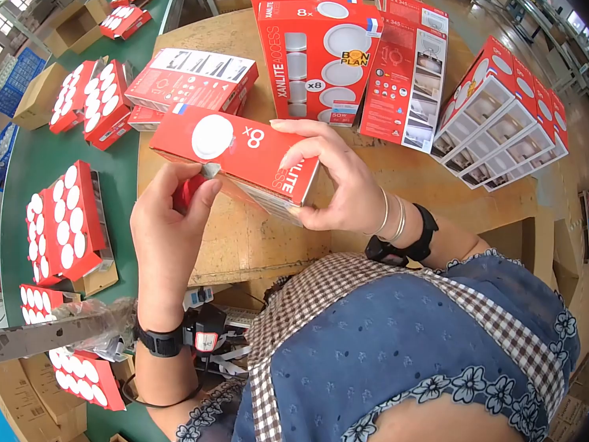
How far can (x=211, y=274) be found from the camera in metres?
0.513

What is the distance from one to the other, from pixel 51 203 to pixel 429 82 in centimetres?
112.4

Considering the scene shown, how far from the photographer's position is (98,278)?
538 mm

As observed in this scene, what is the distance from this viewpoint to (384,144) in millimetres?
547

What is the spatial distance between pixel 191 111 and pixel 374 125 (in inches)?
15.68

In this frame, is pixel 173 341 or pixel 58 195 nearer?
pixel 173 341

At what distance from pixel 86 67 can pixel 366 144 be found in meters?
1.144

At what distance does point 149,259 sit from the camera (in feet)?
0.581

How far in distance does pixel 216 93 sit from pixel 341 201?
39.4 centimetres

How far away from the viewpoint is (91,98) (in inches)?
20.72

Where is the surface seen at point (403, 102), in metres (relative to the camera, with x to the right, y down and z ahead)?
(0.249, -0.261, 0.458)

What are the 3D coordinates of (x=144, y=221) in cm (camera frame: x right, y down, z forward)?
(-12.1, 0.1, 17.0)

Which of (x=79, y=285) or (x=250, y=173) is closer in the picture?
(x=250, y=173)

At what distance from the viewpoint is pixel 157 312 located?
18.6 cm

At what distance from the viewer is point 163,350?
0.197m

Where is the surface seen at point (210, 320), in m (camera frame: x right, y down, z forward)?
(-0.087, 0.105, 0.230)

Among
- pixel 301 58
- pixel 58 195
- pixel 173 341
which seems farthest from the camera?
pixel 58 195

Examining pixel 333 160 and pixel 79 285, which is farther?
pixel 79 285

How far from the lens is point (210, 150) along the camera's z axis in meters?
0.222

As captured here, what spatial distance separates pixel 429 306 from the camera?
16.8cm

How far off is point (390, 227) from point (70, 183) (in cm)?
80.4

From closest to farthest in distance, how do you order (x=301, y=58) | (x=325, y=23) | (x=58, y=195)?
(x=325, y=23)
(x=301, y=58)
(x=58, y=195)

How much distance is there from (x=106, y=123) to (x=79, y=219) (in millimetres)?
300
